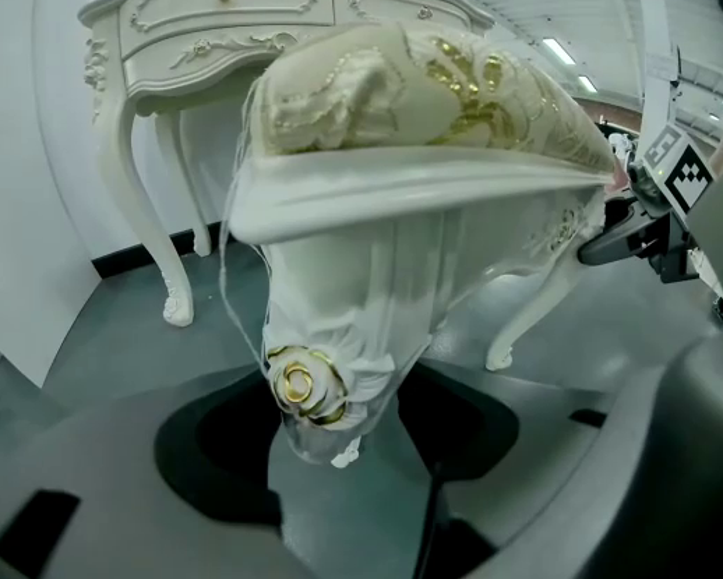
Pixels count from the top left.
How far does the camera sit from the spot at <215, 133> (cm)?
roughly 49.0cm
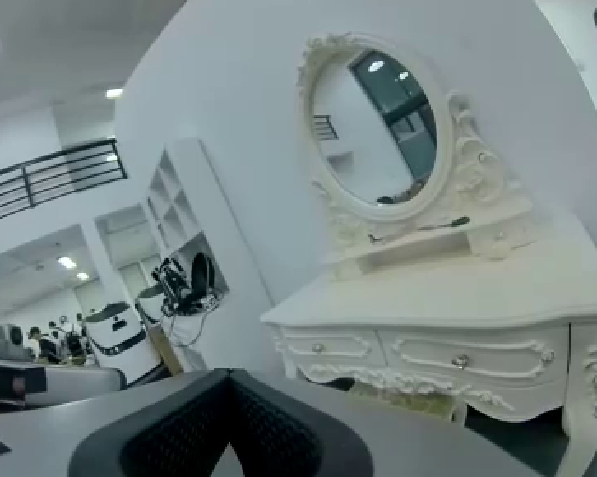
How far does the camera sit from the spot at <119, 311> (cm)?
roughly 210.5cm
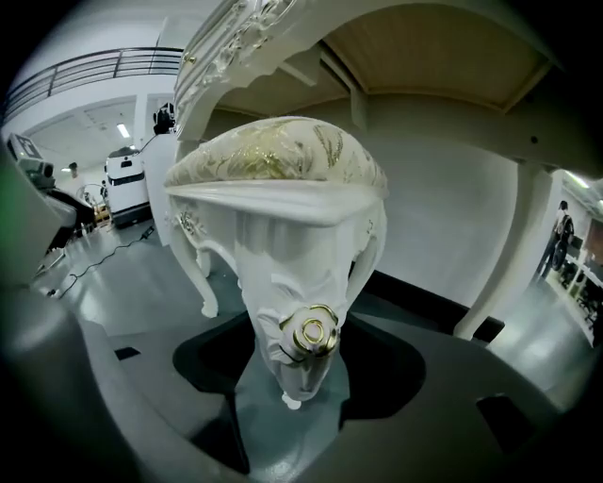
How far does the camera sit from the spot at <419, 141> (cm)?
roughly 26.6cm
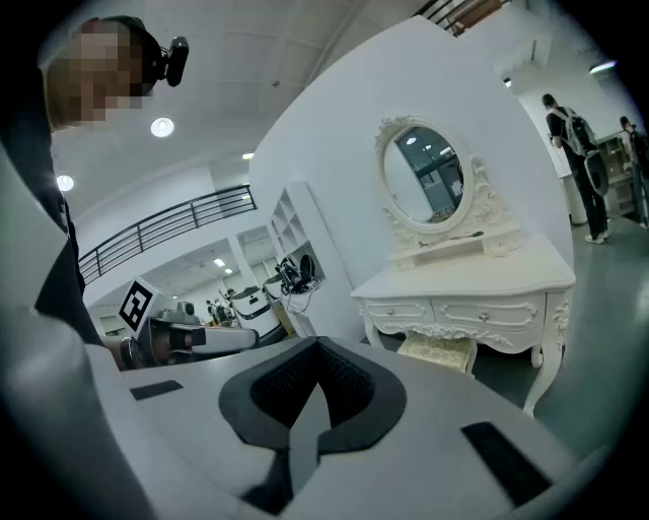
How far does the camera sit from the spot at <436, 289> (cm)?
roughly 49.6cm
